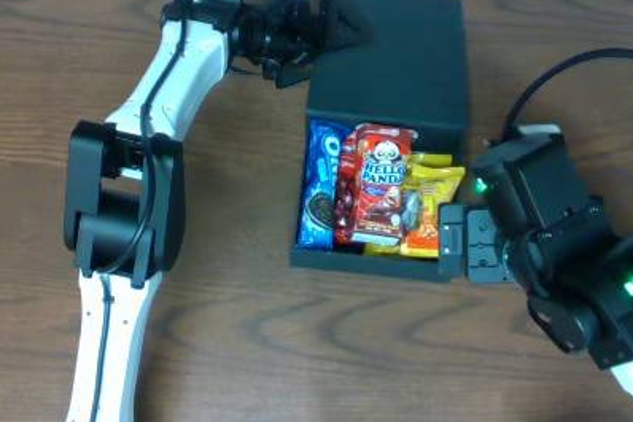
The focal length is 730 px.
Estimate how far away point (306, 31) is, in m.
0.84
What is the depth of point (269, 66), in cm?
91.1
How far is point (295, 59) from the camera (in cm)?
87.0
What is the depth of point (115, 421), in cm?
67.4
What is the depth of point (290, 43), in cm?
86.4
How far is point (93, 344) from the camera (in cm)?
65.2
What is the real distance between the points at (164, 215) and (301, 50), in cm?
32.8
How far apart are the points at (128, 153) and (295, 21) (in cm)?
32.7
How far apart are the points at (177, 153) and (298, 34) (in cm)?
32.0
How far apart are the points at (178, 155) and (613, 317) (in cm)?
35.2
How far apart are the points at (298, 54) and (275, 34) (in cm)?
3.5
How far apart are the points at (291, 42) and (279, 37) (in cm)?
1.8
